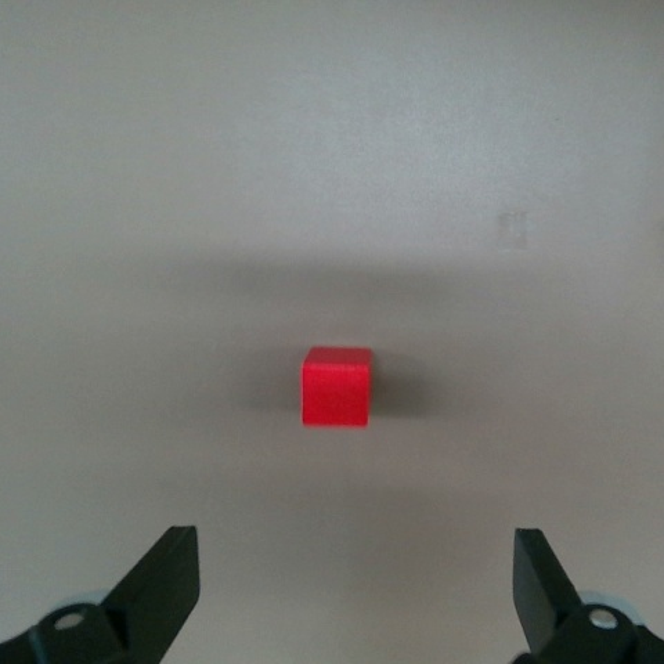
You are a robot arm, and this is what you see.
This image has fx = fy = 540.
Question: Please work out how wide the red block at (336, 374) is. Roughly is fine.
Answer: 2 inches.

Question: How far away from the viewer does the red block at (336, 374) sit? Roughly is fine.
Answer: 15 inches.

